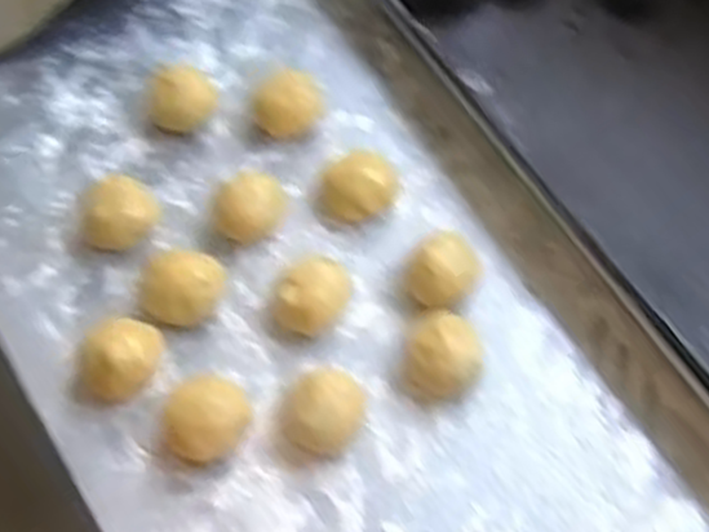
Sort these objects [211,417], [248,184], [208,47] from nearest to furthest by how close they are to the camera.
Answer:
1. [211,417]
2. [248,184]
3. [208,47]

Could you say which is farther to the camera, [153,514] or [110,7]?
[110,7]

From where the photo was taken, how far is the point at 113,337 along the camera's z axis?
67.6cm

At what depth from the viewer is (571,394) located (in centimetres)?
70.2

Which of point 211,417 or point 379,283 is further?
point 379,283

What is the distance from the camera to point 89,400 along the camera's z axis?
698mm

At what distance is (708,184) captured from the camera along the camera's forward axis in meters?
0.74

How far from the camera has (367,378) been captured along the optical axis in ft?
2.34

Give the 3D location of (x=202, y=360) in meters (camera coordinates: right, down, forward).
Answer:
(-0.112, 0.070, 0.717)

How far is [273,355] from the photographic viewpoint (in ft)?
2.41

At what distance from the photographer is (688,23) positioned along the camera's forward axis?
0.79 metres

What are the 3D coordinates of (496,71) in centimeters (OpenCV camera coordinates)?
(11.6, -15.9, 79.5)

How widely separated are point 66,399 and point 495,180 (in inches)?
14.40

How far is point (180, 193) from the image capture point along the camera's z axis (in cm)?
79.2

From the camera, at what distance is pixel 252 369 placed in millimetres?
716

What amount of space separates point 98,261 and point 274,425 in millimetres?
192

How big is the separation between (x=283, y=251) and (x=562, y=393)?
0.24 meters

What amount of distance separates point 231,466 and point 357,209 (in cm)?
21.3

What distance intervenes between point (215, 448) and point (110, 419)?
0.09 metres

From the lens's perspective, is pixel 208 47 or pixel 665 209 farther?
pixel 208 47

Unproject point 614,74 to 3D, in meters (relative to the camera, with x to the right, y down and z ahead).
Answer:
(0.209, -0.155, 0.780)

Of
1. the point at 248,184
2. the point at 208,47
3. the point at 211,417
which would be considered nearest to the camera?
the point at 211,417

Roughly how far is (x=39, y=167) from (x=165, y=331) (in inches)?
7.05
